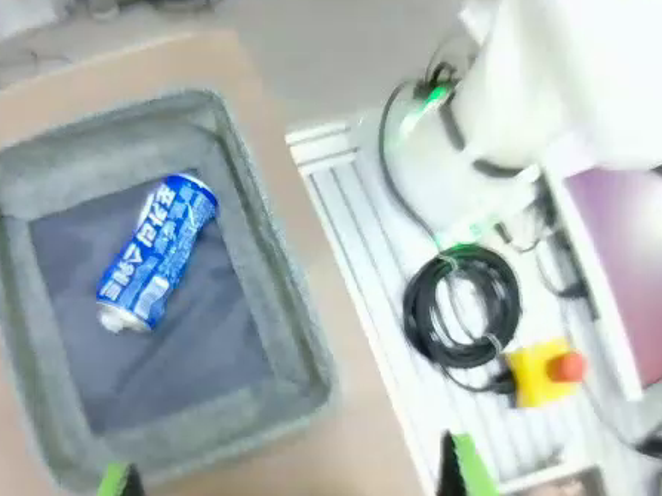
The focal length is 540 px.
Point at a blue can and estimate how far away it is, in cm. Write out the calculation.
Pixel: (156, 250)
Endpoints: (114, 331), (195, 178)
Apparent span = √((195 − 114)² + (331 − 178)²) = 173 px
Actual span ≈ 14.0 cm
Depth = focal length × actual span ÷ apparent span = 540 × 14.0 ÷ 173 = 43.7 cm
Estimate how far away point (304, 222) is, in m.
0.487
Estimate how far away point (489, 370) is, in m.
0.630
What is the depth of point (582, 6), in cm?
29.1
